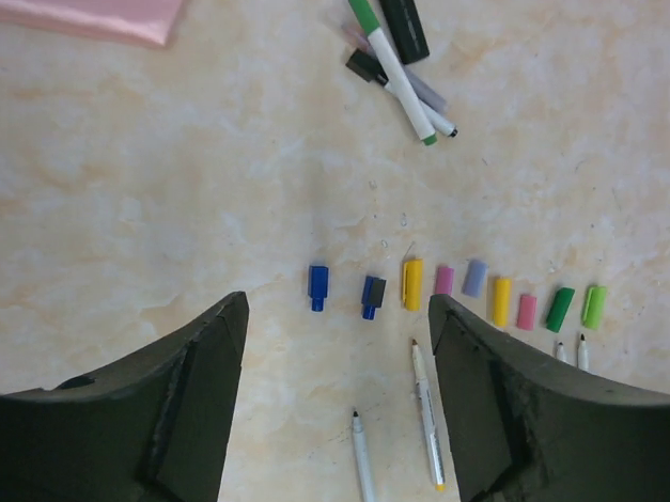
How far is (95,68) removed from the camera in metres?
0.271

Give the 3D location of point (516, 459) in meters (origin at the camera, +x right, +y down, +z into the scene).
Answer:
(0.033, 0.038, 0.076)

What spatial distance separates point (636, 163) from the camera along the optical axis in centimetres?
40.3

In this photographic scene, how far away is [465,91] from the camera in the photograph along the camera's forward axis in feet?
1.141

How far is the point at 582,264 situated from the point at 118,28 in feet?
1.386

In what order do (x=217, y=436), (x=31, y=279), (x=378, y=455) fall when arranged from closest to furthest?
(x=217, y=436)
(x=31, y=279)
(x=378, y=455)

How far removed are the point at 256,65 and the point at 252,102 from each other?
27 mm

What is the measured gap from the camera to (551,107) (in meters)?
0.373

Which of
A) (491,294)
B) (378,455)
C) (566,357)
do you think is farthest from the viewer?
(566,357)

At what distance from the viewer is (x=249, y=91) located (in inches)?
11.78

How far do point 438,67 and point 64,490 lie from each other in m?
0.358

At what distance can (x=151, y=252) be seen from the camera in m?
0.285

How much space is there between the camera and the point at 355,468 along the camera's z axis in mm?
334

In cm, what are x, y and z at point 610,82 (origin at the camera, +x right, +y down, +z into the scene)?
(26.2, -16.0, 39.1)

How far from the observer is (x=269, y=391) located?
31.2 cm

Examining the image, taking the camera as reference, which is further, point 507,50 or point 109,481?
point 507,50

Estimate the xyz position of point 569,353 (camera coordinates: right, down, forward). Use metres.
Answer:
(0.221, 0.096, 0.389)

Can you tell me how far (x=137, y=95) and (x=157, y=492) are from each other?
0.882ft

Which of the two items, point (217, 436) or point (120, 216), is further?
point (120, 216)

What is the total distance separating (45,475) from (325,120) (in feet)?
0.962

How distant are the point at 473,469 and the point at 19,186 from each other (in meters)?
0.299

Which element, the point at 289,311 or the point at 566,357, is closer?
the point at 289,311

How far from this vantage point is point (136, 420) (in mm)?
70
